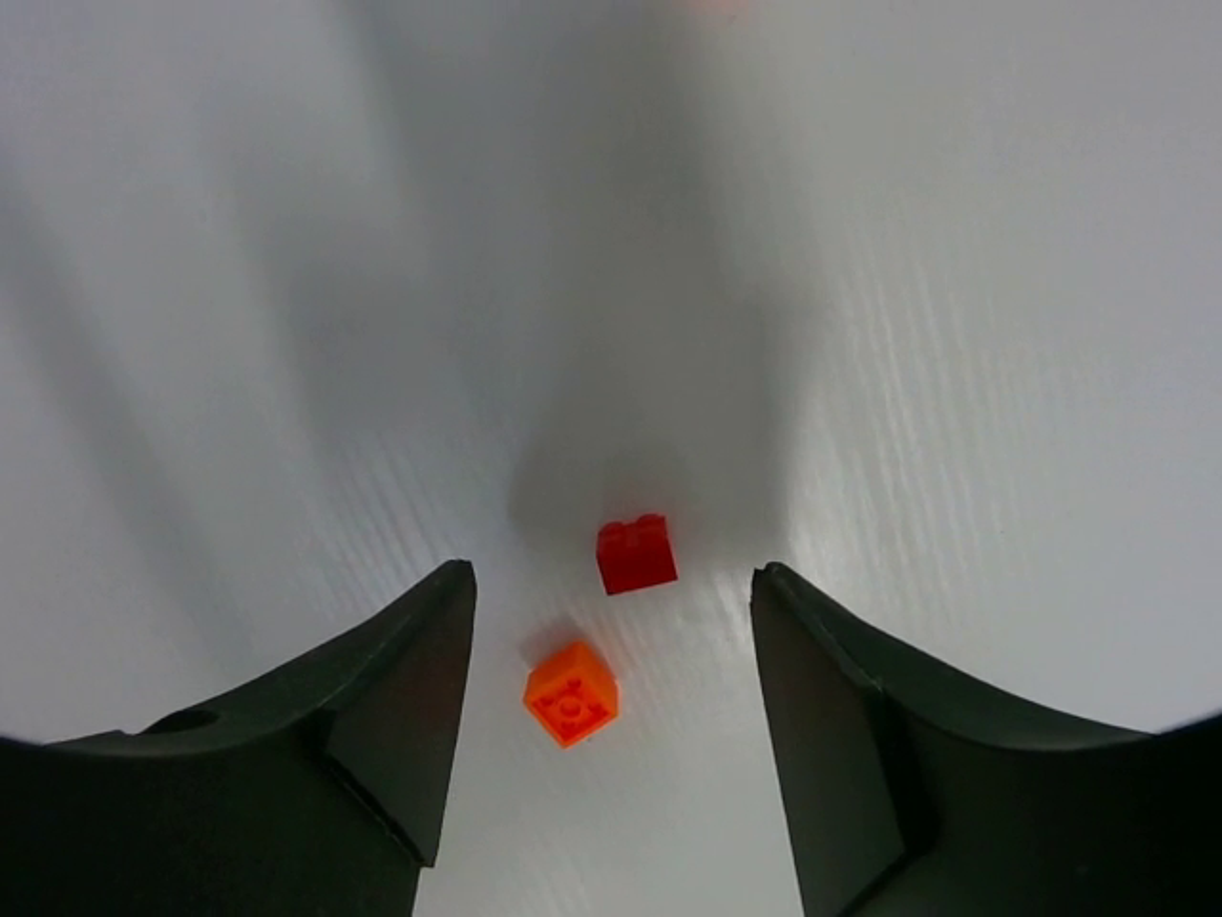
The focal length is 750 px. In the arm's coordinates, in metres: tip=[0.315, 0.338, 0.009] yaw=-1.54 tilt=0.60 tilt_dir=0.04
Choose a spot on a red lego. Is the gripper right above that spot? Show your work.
Red lego: at (634, 549)
Where the gripper would land: (612, 547)
Offset right in the picture ≈ 0.005 m
Offset up in the picture ≈ 0.000 m
Picture right, in the arm's axes = (cos(yaw), sin(yaw)) = (cos(-1.54), sin(-1.54)) = (0.031, -1.000)
Picture up, in the arm's axes = (-sin(yaw), cos(yaw)) = (1.000, 0.031)
Move = offset right × picture right + offset up × picture up = 0.005 × (0.031, -1.000) + 0.000 × (1.000, 0.031) = (0.000, -0.005) m
Target = tip + move = (0.315, 0.338) + (0.000, -0.005) = (0.315, 0.333) m
Distance to move = √(0.000² + (-0.005)²) = 0.005 m
Lined up (within 0.02 m)? 0.005 < 0.02, so yes
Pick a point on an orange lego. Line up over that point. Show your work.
Orange lego: at (569, 698)
Where the gripper would land: (612, 547)
Offset right in the picture ≈ -0.009 m
Offset up in the picture ≈ -0.035 m
Picture right, in the arm's axes = (cos(yaw), sin(yaw)) = (cos(-1.54), sin(-1.54)) = (0.031, -1.000)
Picture up, in the arm's axes = (-sin(yaw), cos(yaw)) = (1.000, 0.031)
Move = offset right × picture right + offset up × picture up = -0.009 × (0.031, -1.000) + (-0.035) × (1.000, 0.031) = (-0.035, 0.008) m
Target = tip + move = (0.315, 0.338) + (-0.035, 0.008) = (0.280, 0.346) m
Distance to move = √((-0.035)² + 0.008²) = 0.036 m
Lined up before the move (within 0.02 m)? 0.036 ≥ 0.02, so no
